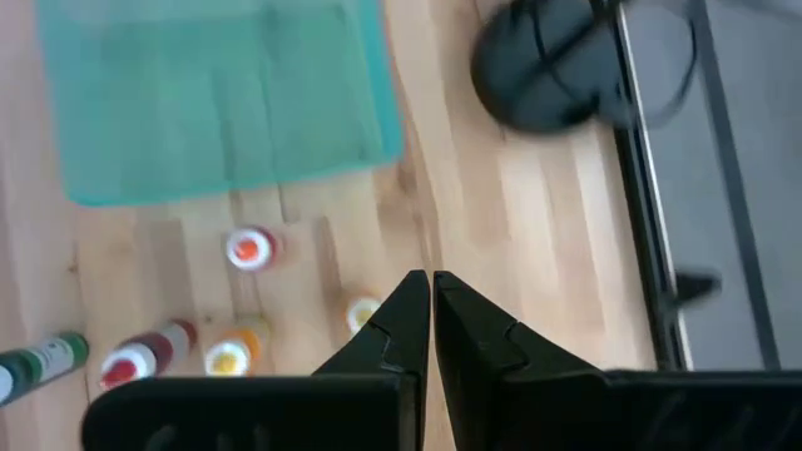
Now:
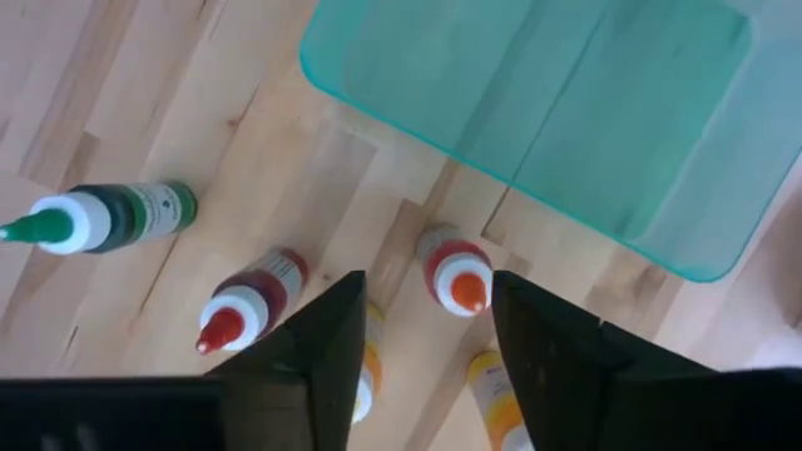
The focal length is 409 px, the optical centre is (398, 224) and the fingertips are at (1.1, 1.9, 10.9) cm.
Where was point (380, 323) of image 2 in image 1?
[269, 328]
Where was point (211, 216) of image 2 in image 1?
[99, 339]
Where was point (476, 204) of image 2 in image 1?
[267, 206]
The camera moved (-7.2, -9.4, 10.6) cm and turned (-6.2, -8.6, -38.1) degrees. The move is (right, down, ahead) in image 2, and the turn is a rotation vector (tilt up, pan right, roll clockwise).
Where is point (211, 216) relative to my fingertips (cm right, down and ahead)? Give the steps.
In image 1: (99, 339)
Lens distortion: small
Without the rotation = (99, 339) rotated by (6.2, 8.6, 38.1) degrees = (188, 118)
Shift in y = 118 - 216 = -98 px
Pixels from centre = 118 - 224 = -106 px
Depth = (focal length * move down - pixels from centre * move ahead) / shift = (409 * (-9.4) - (-106) * 10.6) / (-98) = (-3844.6 - (-1123.6)) / (-98) = -2721 / (-98) = 27.8 cm
Right of the camera = (x - centre x) * depth / focal length = (211 - 398) * 27.8 / 409 = -12.7 cm
Down from the camera = (y - centre y) * depth / focal length = (216 - 224) * 27.8 / 409 = -0.5 cm
Offset = (right, down, depth) - fingertips = (-12.7, -0.5, 27.8) - (1.1, 1.9, 10.9) = (-13.8, -2.4, 16.9) cm
Between the fingers? no
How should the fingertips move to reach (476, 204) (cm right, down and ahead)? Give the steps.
In image 1: (267, 206)
Lens distortion: small
Without the rotation = (267, 206) rotated by (6.2, 8.6, 38.1) degrees = (378, 109)
Shift in x = 378 - 476 = -98 px
Pixels from centre = 378 - 398 = -20 px
Depth = (focal length * move right - pixels from centre * move ahead) / shift = (409 * (-7.2) - (-20) * 10.6) / (-98) = (-2944.8 - (-212)) / (-98) = -2732.8 / (-98) = 27.9 cm
Right of the camera = (x - centre x) * depth / focal length = (476 - 398) * 27.9 / 409 = 5.3 cm
Down from the camera = (y - centre y) * depth / focal length = (204 - 224) * 27.9 / 409 = -1.4 cm
Offset = (right, down, depth) - fingertips = (5.3, -1.4, 27.9) - (1.1, 1.9, 10.9) = (4.2, -3.3, 17.0) cm
Between the fingers? no
